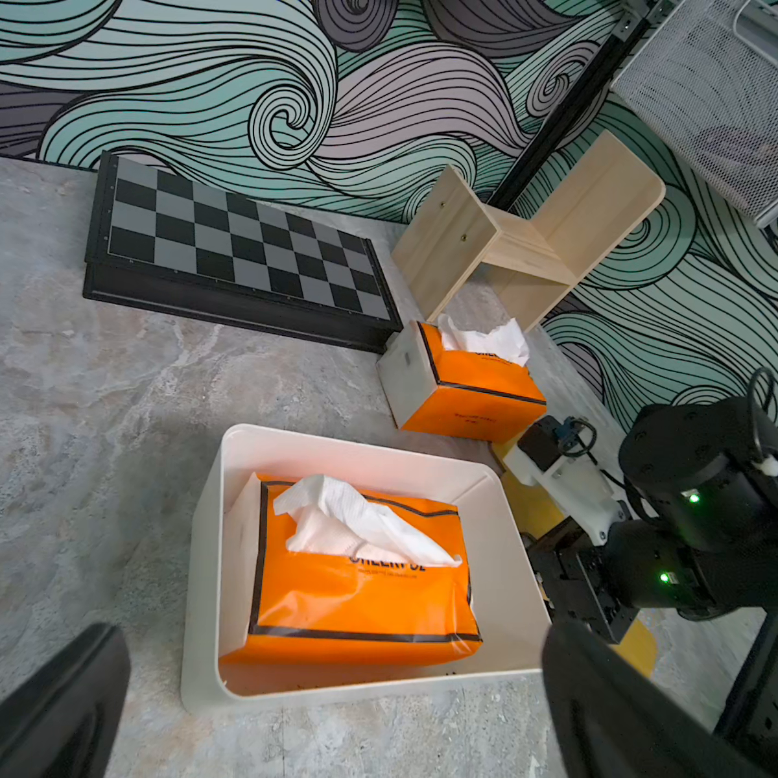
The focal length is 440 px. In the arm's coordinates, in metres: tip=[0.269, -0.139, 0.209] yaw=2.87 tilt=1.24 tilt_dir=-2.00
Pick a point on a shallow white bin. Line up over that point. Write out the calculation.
Shallow white bin: pixel (258, 449)
Spot straight below the gripper: (177, 746)
Gap right in the picture: about 0.005 m
Gap up in the picture: about 0.130 m
Picture right, in the arm's axes = (cos(yaw), sin(yaw)) = (cos(2.87), sin(2.87)) = (-0.963, 0.268)
Picture up, in the arm's axes = (-sin(yaw), cos(yaw)) = (-0.268, -0.963)
Move = gap right * picture right + gap up * picture up = 0.005 * (-0.963, 0.268) + 0.130 * (-0.268, -0.963) = (-0.040, -0.124) m
Goal = tip + move = (0.269, -0.139) + (-0.040, -0.124) = (0.229, -0.263) m
Distance to move = sqrt((-0.040)^2 + (-0.124)^2) = 0.130 m
Lined up already (within 0.02 m)? 0.130 >= 0.02, so no
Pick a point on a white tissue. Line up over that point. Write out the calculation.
White tissue: pixel (504, 341)
Spot straight below the gripper: (177, 746)
Gap right in the picture: about 0.242 m
Gap up in the picture: about 0.317 m
Picture right, in the arm's axes = (cos(yaw), sin(yaw)) = (cos(2.87), sin(2.87)) = (-0.963, 0.268)
Picture up, in the arm's axes = (-sin(yaw), cos(yaw)) = (-0.268, -0.963)
Move = gap right * picture right + gap up * picture up = 0.242 * (-0.963, 0.268) + 0.317 * (-0.268, -0.963) = (-0.318, -0.240) m
Goal = tip + move = (0.269, -0.139) + (-0.318, -0.240) = (-0.049, -0.379) m
Distance to move = sqrt((-0.318)^2 + (-0.240)^2) = 0.398 m
Lined up already (within 0.02 m)? 0.398 >= 0.02, so no
